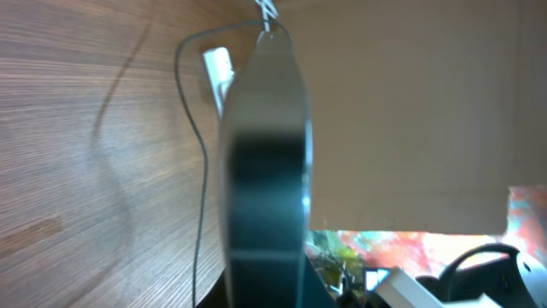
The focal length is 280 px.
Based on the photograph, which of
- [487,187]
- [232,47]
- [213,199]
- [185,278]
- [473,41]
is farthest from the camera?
[487,187]

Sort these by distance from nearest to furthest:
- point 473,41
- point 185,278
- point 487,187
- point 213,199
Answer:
1. point 185,278
2. point 213,199
3. point 473,41
4. point 487,187

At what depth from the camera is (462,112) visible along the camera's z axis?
78.3 centimetres

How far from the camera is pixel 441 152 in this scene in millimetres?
822

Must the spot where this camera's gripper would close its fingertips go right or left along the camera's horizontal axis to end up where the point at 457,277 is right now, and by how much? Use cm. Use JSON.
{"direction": "right", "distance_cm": 15.1}

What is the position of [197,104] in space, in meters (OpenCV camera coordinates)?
(-0.130, -0.086, 0.472)

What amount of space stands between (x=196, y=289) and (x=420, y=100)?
753mm

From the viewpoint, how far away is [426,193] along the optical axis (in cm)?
86.3

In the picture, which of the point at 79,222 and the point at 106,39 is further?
the point at 106,39

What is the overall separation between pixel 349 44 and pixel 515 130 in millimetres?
523

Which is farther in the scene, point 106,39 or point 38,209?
point 106,39

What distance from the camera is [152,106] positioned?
0.374m

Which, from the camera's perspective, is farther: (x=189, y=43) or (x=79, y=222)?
(x=189, y=43)

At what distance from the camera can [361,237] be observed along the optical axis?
2.230m

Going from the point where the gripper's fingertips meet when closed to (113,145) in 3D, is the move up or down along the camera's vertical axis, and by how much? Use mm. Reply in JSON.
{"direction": "up", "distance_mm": 44}

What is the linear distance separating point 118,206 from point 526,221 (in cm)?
263.9

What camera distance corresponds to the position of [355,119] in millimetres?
852

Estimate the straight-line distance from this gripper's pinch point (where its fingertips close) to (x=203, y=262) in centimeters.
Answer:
42.0

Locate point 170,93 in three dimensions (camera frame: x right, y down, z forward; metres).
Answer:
(-0.153, -0.091, 0.409)

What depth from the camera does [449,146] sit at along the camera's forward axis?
813mm

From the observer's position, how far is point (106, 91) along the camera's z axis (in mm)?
310

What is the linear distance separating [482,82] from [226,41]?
0.697 m

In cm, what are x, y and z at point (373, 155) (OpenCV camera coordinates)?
(31.0, 0.0, 86.8)

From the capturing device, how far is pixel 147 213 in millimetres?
359

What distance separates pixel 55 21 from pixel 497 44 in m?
0.940

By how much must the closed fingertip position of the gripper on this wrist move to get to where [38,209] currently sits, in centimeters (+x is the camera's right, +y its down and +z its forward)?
(-20.7, 1.4, 14.7)

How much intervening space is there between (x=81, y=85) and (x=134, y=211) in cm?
15.4
